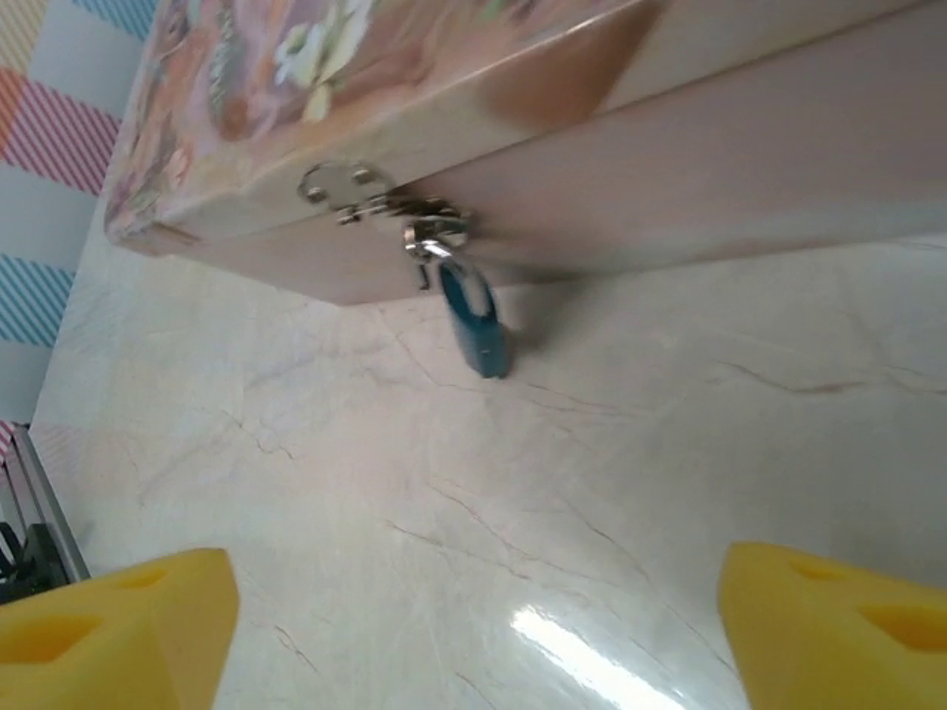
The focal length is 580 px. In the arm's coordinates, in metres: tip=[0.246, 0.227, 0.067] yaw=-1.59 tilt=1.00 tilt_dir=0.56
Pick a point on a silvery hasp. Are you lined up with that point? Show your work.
Silvery hasp: pixel (378, 200)
Where the gripper would land if lowered straight down: (642, 567)
Gap right in the picture ≈ -0.017 m
Gap up in the picture ≈ 0.073 m
Picture right, in the arm's axes = (cos(yaw), sin(yaw)) = (cos(-1.59), sin(-1.59)) = (-0.019, -1.000)
Picture up, in the arm's axes = (-sin(yaw), cos(yaw)) = (1.000, -0.019)
Move = gap right × picture right + gap up × picture up = -0.017 × (-0.019, -1.000) + 0.073 × (1.000, -0.019) = (0.073, 0.016) m
New position = tip + move = (0.246, 0.227) + (0.073, 0.016) = (0.319, 0.243) m
Distance to move = √(0.073² + 0.016²) = 0.075 m
Lined up (within 0.02 m)? 0.075 ≥ 0.02, so no
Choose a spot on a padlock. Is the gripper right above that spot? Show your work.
Padlock: pixel (477, 318)
Where the gripper would land if lowered straight down: (642, 567)
Gap right in the picture ≈ -0.022 m
Gap up in the picture ≈ 0.059 m
Picture right, in the arm's axes = (cos(yaw), sin(yaw)) = (cos(-1.59), sin(-1.59)) = (-0.019, -1.000)
Picture up, in the arm's axes = (-sin(yaw), cos(yaw)) = (1.000, -0.019)
Move = gap right × picture right + gap up × picture up = -0.022 × (-0.019, -1.000) + 0.059 × (1.000, -0.019) = (0.059, 0.021) m
New position = tip + move = (0.246, 0.227) + (0.059, 0.021) = (0.305, 0.248) m
Distance to move = √(0.059² + 0.021²) = 0.063 m
Lined up (within 0.02 m)? 0.063 ≥ 0.02, so no
